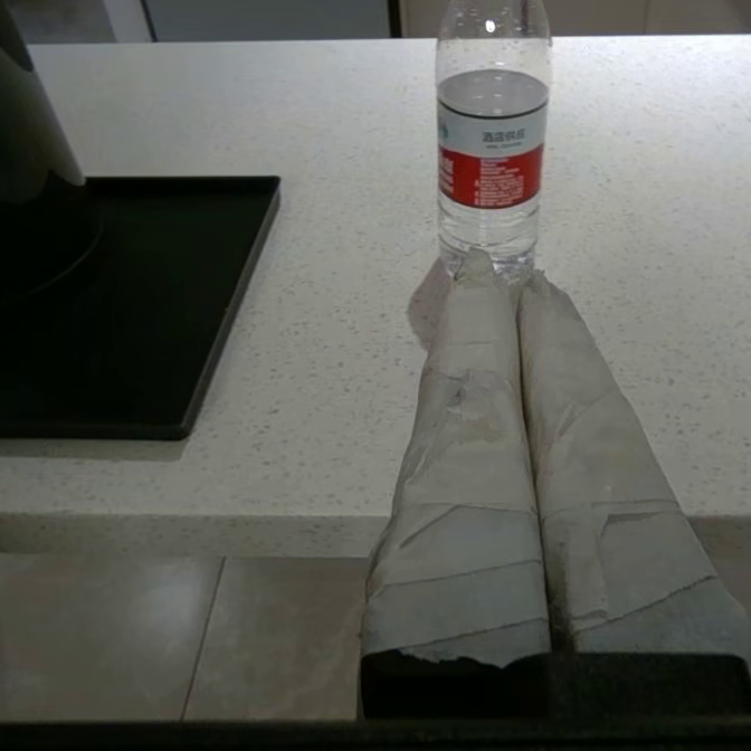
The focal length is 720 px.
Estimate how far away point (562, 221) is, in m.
0.519
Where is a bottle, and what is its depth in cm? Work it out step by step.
Pixel: (495, 43)
Opposite edges: (438, 111), (545, 111)
Apparent size = 545 - 438 = 107 px
Real size ≈ 5.9 cm
Distance from the camera = focal length × real size / apparent size = 720 × 5.9 / 107 = 39.7 cm
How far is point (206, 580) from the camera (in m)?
1.197
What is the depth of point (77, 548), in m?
0.363
